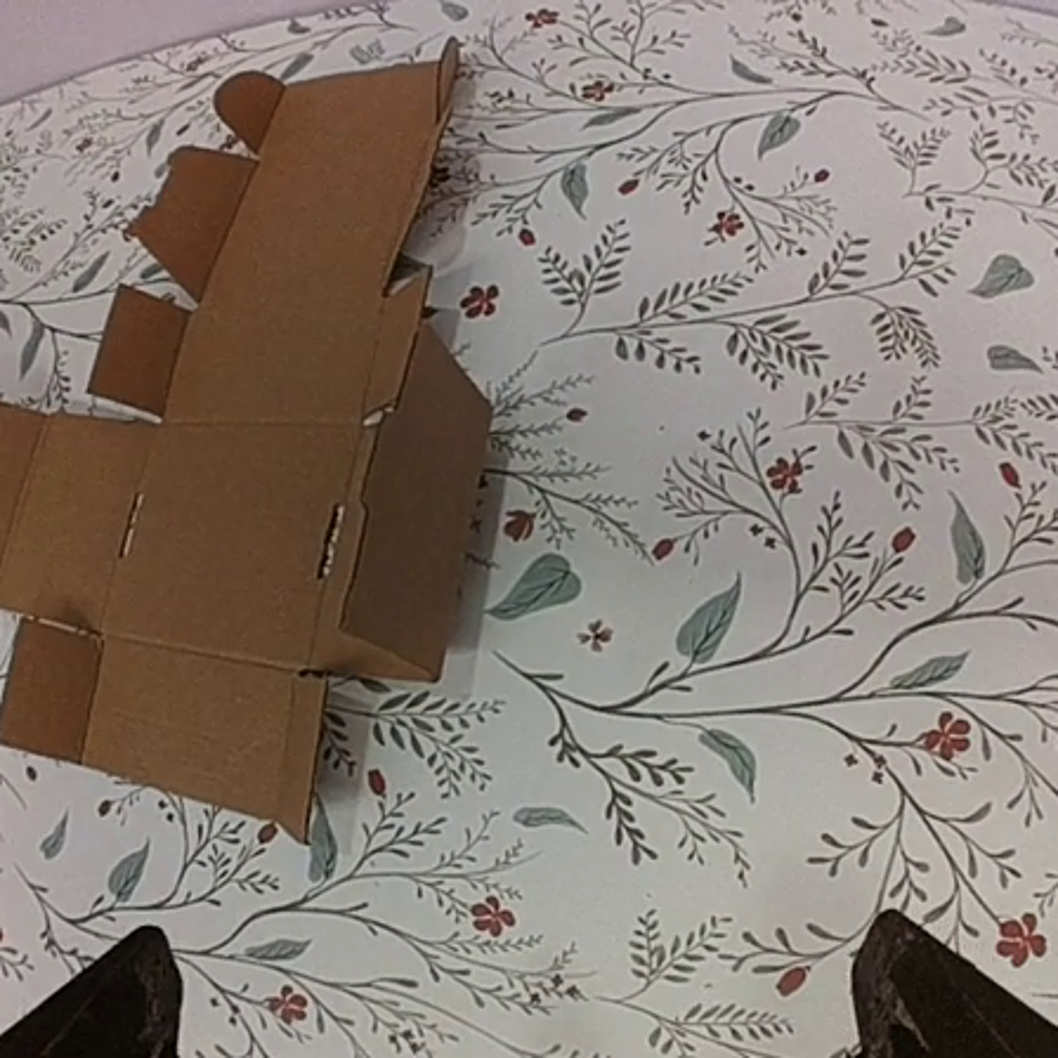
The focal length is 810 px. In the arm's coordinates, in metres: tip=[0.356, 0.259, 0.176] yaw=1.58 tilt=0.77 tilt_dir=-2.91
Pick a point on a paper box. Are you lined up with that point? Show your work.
Paper box: pixel (220, 449)
Spot straight below the gripper: (622, 876)
Gap right in the image ≈ -0.161 m
Gap up in the image ≈ 0.172 m
Image right, in the arm's axes = (cos(yaw), sin(yaw)) = (cos(1.58), sin(1.58)) = (-0.009, 1.000)
Image up, in the arm's axes = (-sin(yaw), cos(yaw)) = (-1.000, -0.009)
Move = gap right × image right + gap up × image up = -0.161 × (-0.009, 1.000) + 0.172 × (-1.000, -0.009) = (-0.171, -0.163) m
Target = tip + move = (0.356, 0.259) + (-0.171, -0.163) = (0.185, 0.096) m
Distance to move = √((-0.171)² + (-0.163)²) = 0.236 m
Lined up (within 0.02 m)? 0.236 ≥ 0.02, so no
